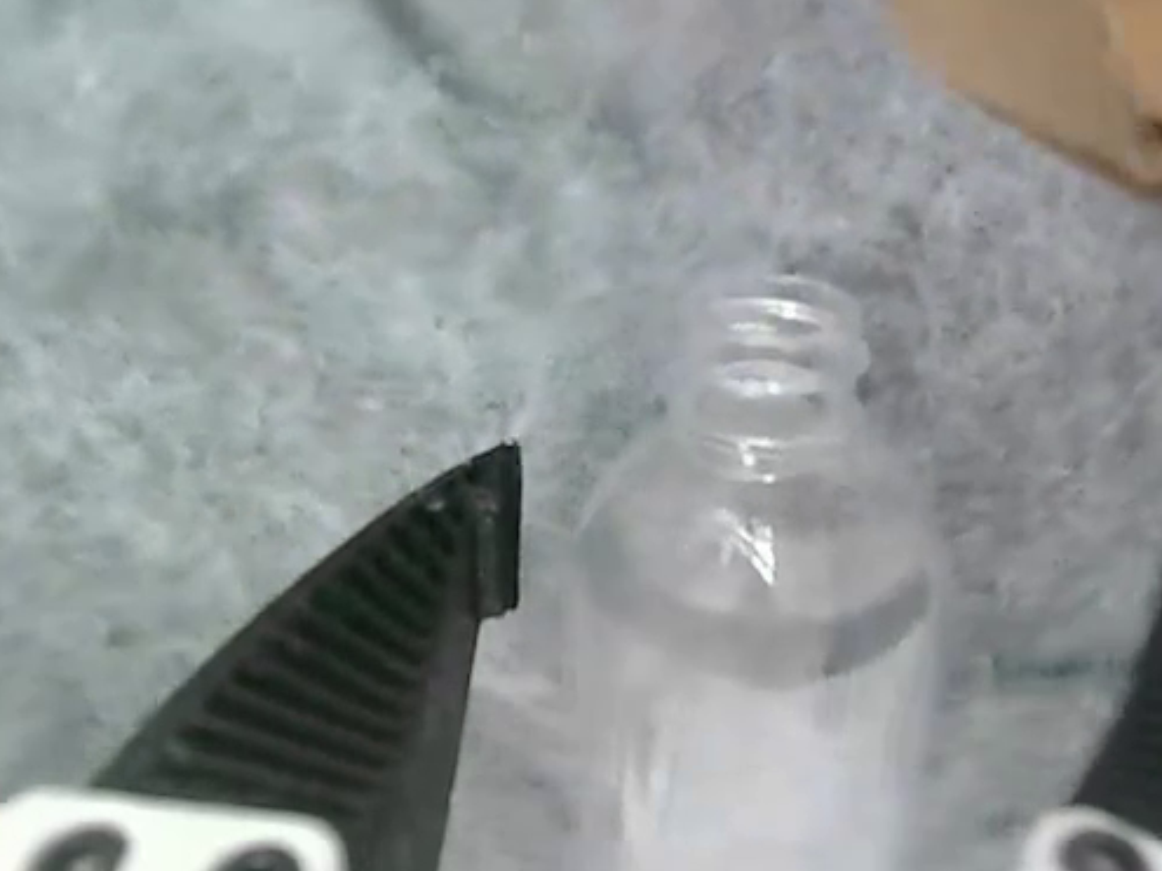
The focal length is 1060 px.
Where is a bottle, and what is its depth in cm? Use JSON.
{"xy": [757, 571], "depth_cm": 13.4}
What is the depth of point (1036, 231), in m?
0.133
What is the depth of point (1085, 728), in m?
0.160
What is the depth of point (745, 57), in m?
0.124
